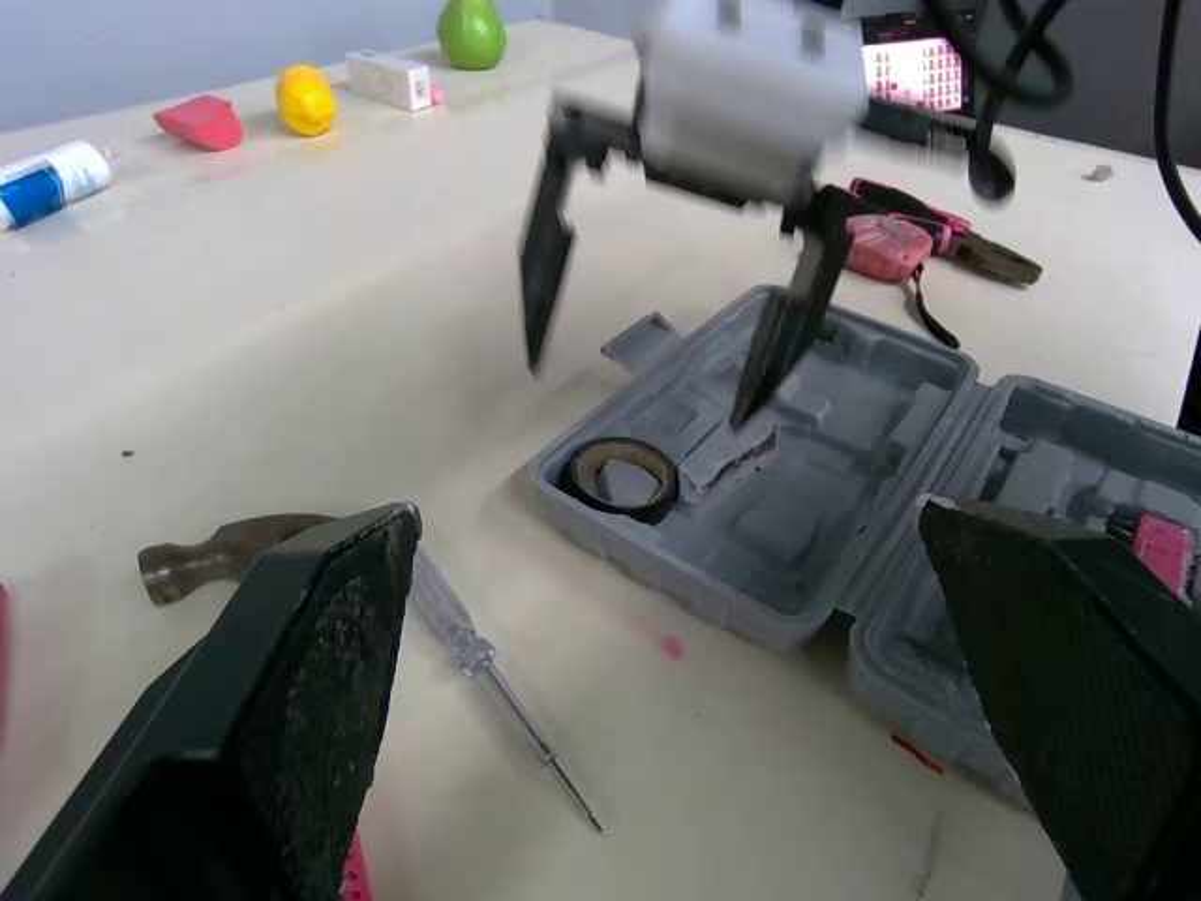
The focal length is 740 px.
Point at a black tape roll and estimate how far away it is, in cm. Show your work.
Position in the image: (577, 479)
Edge pixels: (567, 462), (676, 490)
Size in the image = √((676 - 567)² + (490 - 462)²) = 113 px
Actual size ≈ 4.1 cm
Depth = focal length · actual size / size in the image = 740 · 4.1 / 113 = 26.8 cm
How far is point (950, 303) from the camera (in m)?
0.412
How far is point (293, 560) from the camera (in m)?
0.073
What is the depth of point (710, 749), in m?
0.205
